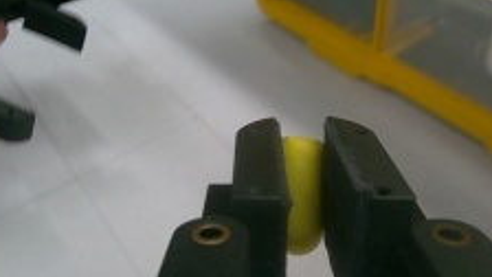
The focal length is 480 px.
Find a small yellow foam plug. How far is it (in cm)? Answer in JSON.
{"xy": [302, 148], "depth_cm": 9.7}
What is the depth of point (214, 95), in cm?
36.3
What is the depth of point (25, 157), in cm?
32.7
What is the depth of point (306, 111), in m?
0.34
